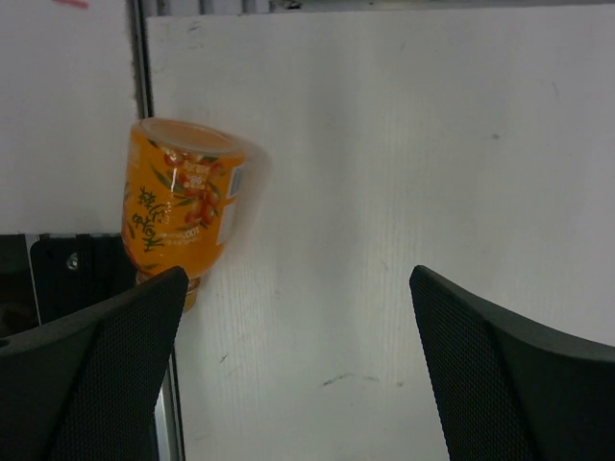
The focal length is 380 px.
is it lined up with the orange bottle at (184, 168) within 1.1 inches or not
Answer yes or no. No.
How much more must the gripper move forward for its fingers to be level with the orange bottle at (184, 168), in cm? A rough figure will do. 7 centimetres.
